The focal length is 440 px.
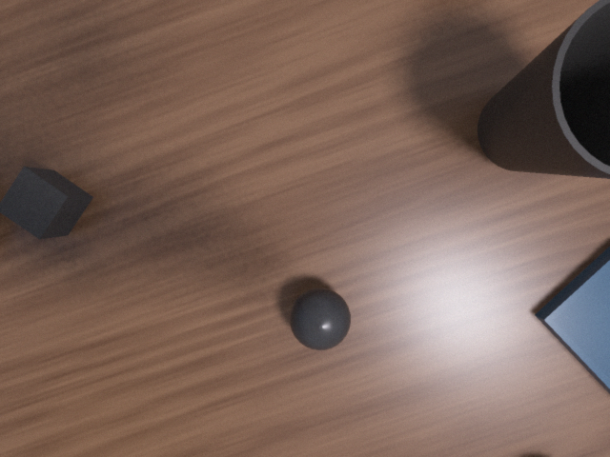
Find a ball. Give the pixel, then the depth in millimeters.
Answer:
[319, 319], 267 millimeters

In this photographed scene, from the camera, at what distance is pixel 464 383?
12.15 inches

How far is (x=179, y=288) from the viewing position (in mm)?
307

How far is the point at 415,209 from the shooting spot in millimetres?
302

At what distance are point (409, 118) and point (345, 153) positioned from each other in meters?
0.049

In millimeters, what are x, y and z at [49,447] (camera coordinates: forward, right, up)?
(314, -182, -156)

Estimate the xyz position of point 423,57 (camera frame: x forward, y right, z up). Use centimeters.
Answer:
(29.6, 7.9, 11.4)

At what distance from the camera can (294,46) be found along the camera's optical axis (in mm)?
296

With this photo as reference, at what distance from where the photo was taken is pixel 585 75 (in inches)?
10.03

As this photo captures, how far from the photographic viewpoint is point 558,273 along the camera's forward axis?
30.3cm

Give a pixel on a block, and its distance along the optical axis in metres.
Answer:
(44, 203), 0.272 metres

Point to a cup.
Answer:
(536, 112)

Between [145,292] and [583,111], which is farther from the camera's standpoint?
[145,292]

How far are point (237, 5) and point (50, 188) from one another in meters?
0.168

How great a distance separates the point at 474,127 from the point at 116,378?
0.991ft

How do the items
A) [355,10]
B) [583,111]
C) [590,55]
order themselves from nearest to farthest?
[590,55] → [583,111] → [355,10]

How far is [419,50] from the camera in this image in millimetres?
295

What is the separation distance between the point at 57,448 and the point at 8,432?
0.037m

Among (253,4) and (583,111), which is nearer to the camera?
(583,111)

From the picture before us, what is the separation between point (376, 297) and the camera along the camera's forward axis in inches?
12.03
